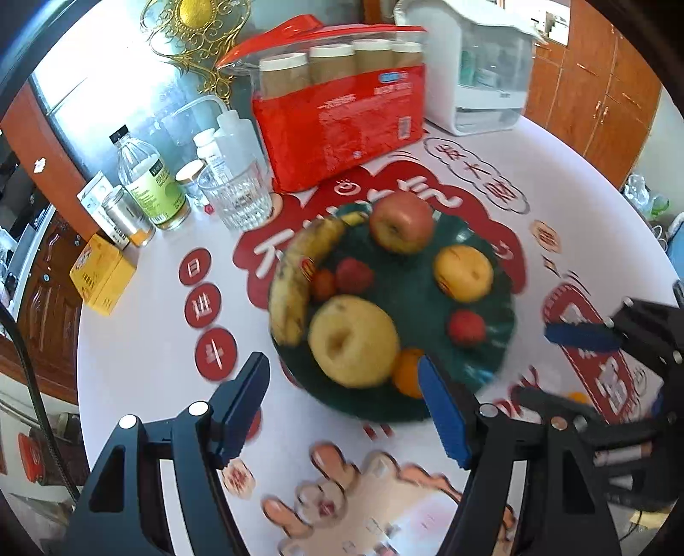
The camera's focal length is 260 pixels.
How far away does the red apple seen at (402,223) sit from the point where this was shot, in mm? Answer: The red apple seen at (402,223) sits about 239 millimeters away.
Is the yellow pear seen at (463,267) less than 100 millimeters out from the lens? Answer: no
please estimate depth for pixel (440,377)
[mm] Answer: I'd estimate 91 millimeters.
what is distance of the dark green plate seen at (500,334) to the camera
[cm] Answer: 20.9 centimeters from the camera.
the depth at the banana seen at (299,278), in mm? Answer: Roughly 231 millimeters.
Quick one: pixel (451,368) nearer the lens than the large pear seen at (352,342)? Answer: no
